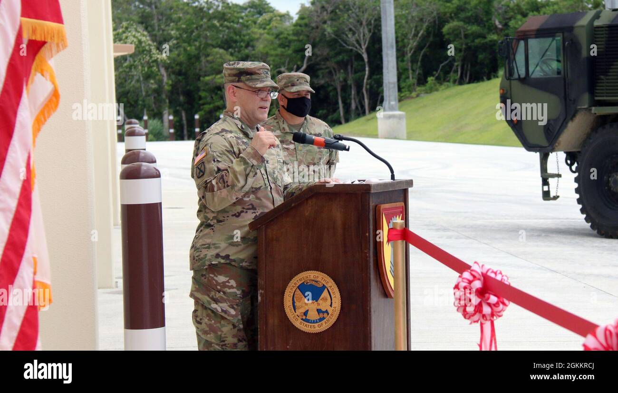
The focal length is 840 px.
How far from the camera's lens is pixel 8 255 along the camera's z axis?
8.63 feet

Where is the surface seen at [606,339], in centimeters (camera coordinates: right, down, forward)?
(81, 39, 231)

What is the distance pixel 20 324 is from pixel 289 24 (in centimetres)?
5117

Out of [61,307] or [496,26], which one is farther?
[496,26]

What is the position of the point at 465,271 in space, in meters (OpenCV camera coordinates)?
(0.60, 0.28, 3.20)

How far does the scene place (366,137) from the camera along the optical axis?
34875mm

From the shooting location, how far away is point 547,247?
31.6 feet

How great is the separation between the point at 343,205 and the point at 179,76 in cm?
4745

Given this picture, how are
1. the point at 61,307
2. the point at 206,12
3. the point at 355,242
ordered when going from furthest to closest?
the point at 206,12 > the point at 61,307 > the point at 355,242

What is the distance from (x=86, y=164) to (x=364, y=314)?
1816 mm

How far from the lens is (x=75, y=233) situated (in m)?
4.21

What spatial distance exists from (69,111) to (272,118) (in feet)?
7.42

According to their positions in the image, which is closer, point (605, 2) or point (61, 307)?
point (61, 307)

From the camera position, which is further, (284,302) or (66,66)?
(66,66)

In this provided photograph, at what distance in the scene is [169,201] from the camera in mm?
14438

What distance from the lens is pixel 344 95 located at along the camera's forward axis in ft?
169

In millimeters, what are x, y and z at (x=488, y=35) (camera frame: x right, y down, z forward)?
(9017, -8061, 42312)

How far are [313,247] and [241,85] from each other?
92 cm

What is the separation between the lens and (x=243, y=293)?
3723mm

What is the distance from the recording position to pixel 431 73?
155 feet

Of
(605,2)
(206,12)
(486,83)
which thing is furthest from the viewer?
(206,12)

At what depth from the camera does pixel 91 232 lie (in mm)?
4258
